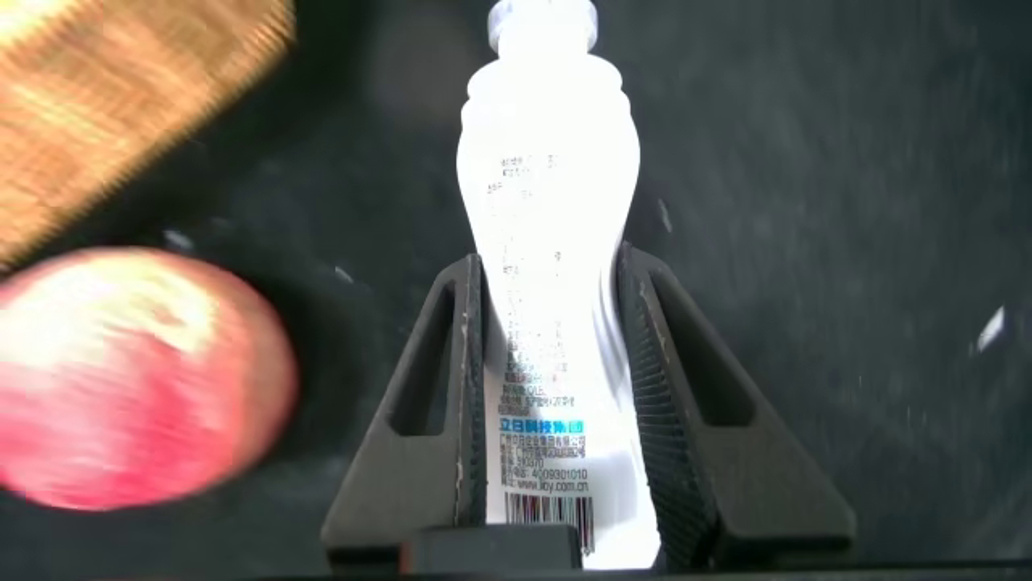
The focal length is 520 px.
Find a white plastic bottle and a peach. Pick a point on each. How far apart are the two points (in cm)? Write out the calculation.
White plastic bottle: pixel (545, 242), depth ~ 10.8 cm
Peach: pixel (139, 380), depth ~ 11.4 cm
Offset across the image ~ 9.4 cm
Depth offset = 11.4 - 10.8 = 0.6 cm
Distance = sqrt(offset across the image**2 + depth offset**2) = sqrt(9.4**2 + 0.6**2) = 9.4 cm
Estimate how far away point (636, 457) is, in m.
0.108
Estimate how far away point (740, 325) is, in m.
0.199
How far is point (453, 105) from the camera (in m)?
0.194
